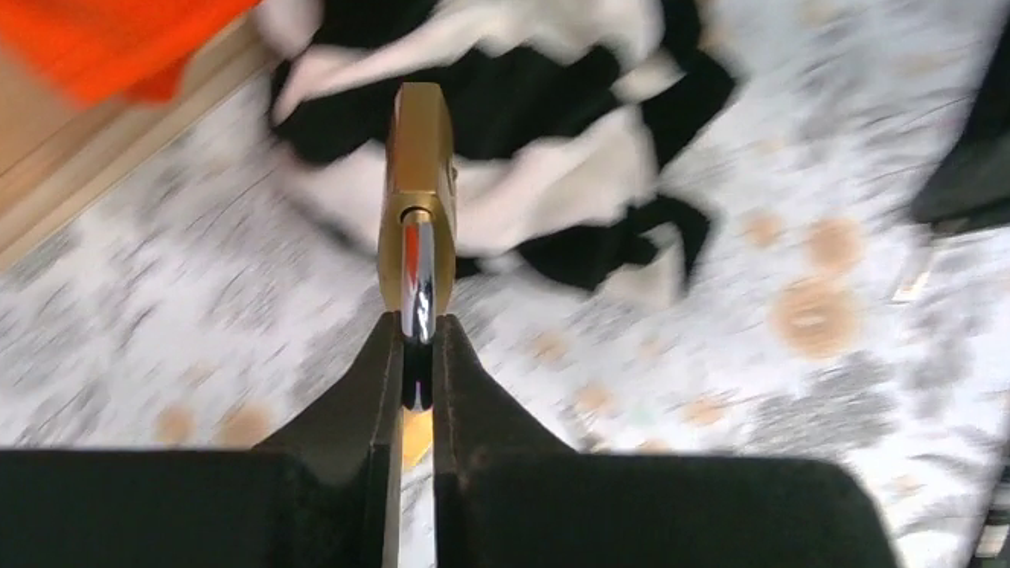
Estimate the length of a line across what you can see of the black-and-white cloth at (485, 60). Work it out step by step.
True size ~ 25.0 cm
Edges: (257, 23), (726, 101)
Size in the image = sqrt((726 - 257)**2 + (101 - 23)**2) = 475 px
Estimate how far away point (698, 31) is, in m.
0.350
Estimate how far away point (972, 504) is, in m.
0.325
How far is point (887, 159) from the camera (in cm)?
36.2
